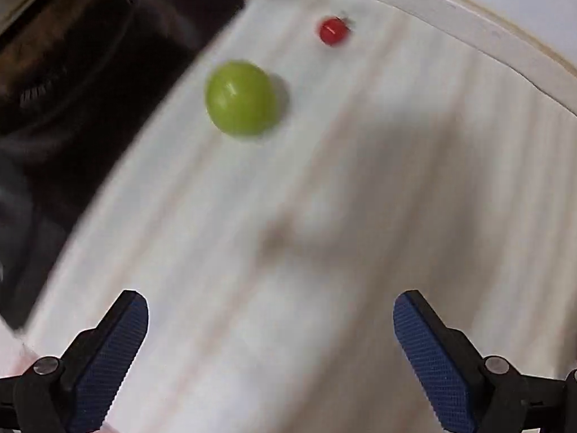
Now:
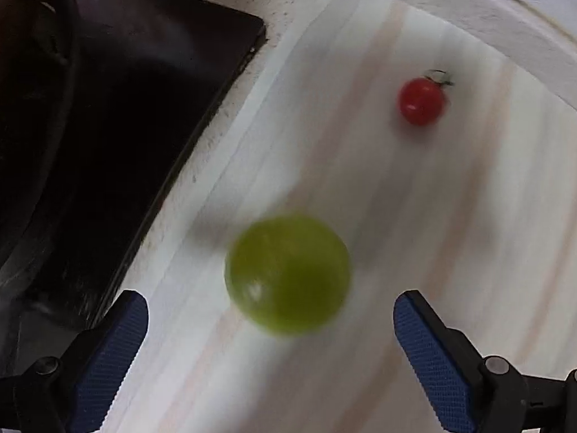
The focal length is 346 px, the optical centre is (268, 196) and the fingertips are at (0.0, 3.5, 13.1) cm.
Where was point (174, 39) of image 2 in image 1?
[184, 12]
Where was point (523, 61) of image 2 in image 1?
[414, 11]
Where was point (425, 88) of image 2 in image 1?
[332, 22]
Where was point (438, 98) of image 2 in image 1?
[343, 28]
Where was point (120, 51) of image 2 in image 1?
[152, 16]
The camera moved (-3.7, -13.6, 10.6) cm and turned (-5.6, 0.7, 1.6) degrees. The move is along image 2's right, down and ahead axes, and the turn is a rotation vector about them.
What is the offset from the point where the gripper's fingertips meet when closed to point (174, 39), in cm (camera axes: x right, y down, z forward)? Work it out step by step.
Same point in image 1: (184, 12)
Lens distortion: too large to triangulate
Depth by eye ≈ 21.5 cm
Right of the camera ≈ -6.5 cm
Down from the camera ≈ -10.8 cm
Offset = (right, down, depth) − fingertips = (-6.5, -10.8, 21.5) − (0.0, 3.5, 13.1) = (-6.5, -14.3, 8.4) cm
Between the fingers? no
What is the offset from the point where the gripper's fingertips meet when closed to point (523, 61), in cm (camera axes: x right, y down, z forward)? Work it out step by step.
Same point in image 1: (414, 11)
Lens distortion: too large to triangulate
Depth by eye ≈ 19.0 cm
Right of the camera ≈ 18.9 cm
Down from the camera ≈ -10.0 cm
Offset = (right, down, depth) − fingertips = (18.9, -10.0, 19.0) − (0.0, 3.5, 13.1) = (18.9, -13.5, 5.9) cm
Between the fingers? no
